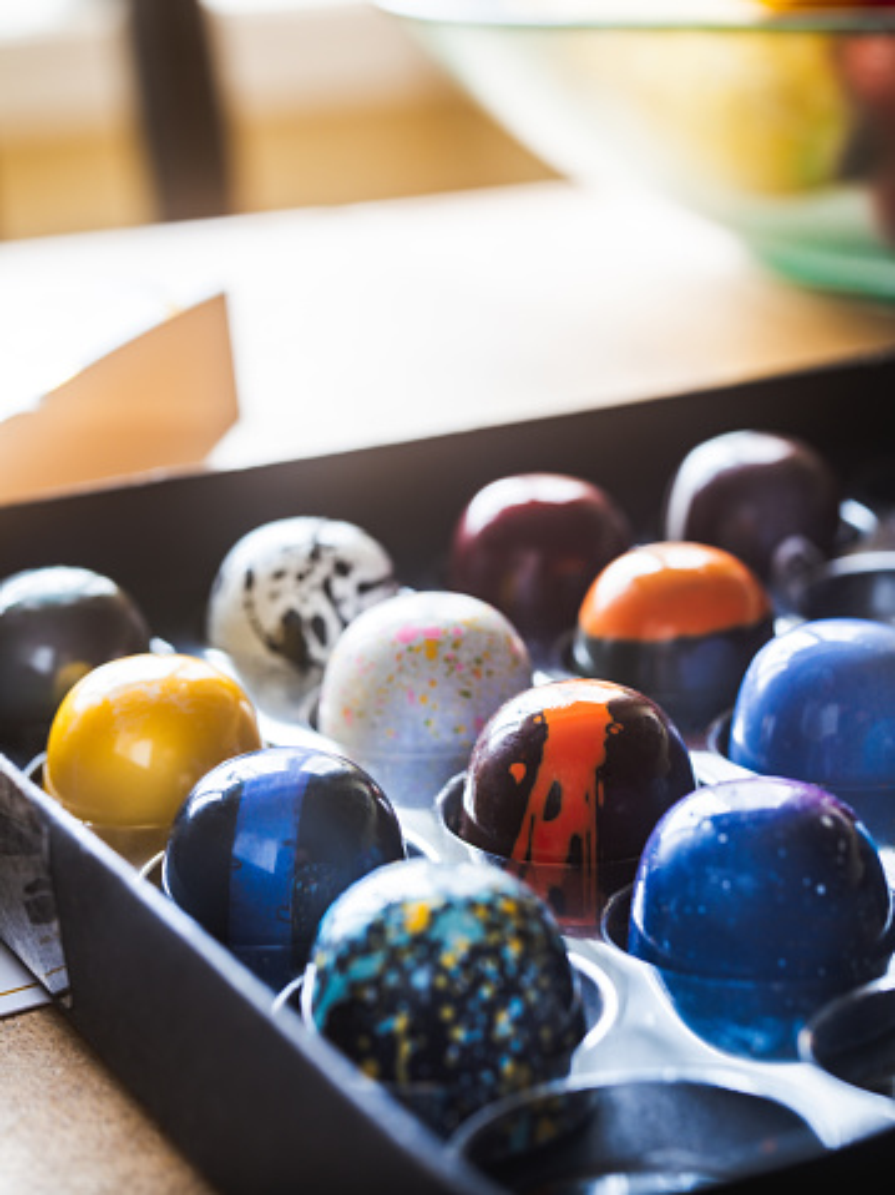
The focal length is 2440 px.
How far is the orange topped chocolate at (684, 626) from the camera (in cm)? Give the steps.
Edge pixels: (594, 579), (748, 667)
Physical span ≈ 2.5 cm
Span in the image = √((748 - 594)² + (667 - 579)²) = 177 px
Depth = focal length · physical span / span in the image = 2440 · 2.5 / 177 = 34.5 cm
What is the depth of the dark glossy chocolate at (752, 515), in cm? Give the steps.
Edge pixels: (667, 506), (837, 506)
Physical span ≈ 2.7 cm
Span in the image = 837 - 667 = 170 px
Depth = focal length · physical span / span in the image = 2440 · 2.7 / 170 = 38.8 cm
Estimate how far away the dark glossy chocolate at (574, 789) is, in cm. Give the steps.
Edge pixels: (644, 695), (505, 868)
Physical span ≈ 2.7 cm
Span in the image = √((644 - 505)² + (868 - 695)²) = 222 px
Depth = focal length · physical span / span in the image = 2440 · 2.7 / 222 = 29.7 cm
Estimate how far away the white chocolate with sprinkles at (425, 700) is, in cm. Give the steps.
Edge pixels: (490, 605), (355, 761)
Physical span ≈ 2.7 cm
Span in the image = √((490 - 355)² + (761 - 605)²) = 206 px
Depth = focal length · physical span / span in the image = 2440 · 2.7 / 206 = 32.0 cm
